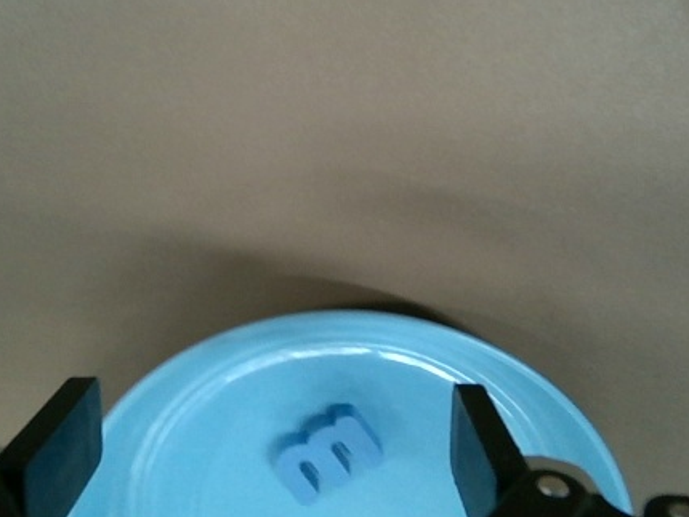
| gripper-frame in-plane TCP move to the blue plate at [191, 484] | 3.6 cm to the left and 5.5 cm down |
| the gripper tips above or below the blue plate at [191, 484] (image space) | above |
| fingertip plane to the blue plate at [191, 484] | 5.8 cm |
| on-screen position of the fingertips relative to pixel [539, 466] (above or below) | above |
